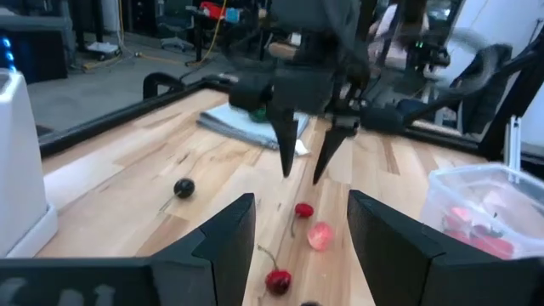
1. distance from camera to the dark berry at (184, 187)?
32.8 cm
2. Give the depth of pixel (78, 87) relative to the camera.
276.1 cm
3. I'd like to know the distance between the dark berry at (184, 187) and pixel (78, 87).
315.9 cm
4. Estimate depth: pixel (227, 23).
363.3 cm
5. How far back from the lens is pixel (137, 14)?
443.4 cm
